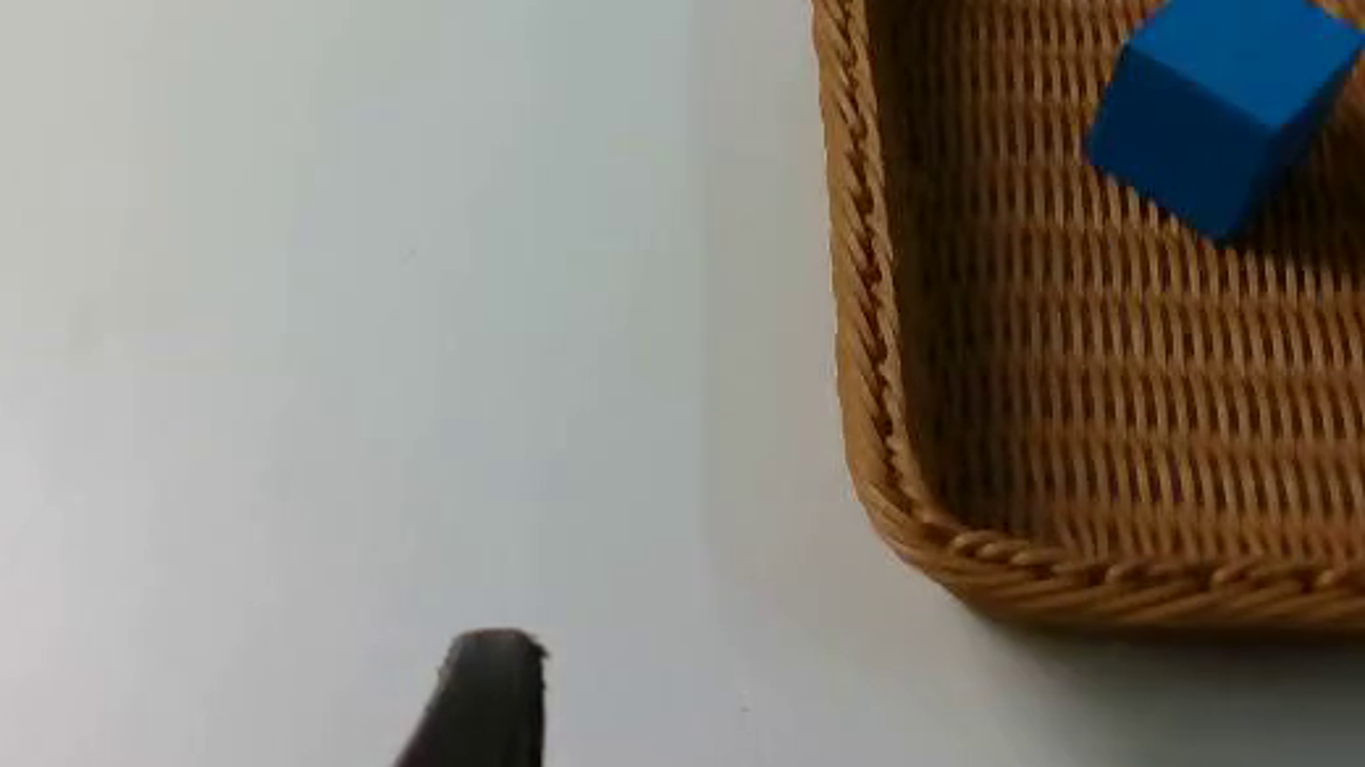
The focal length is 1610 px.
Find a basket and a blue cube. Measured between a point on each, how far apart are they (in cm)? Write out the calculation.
Basket: at (841, 143), depth ≈ 45.4 cm
Blue cube: at (1221, 95), depth ≈ 45.7 cm
Offset across the image ≈ 10.8 cm
Depth offset = 45.7 - 45.4 = 0.3 cm
Distance = sqrt(offset across the image^2 + depth offset^2) = sqrt(10.8^2 + 0.3^2) = 10.8 cm
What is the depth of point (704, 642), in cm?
43.1
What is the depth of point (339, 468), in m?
0.466
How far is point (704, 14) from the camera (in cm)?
57.4
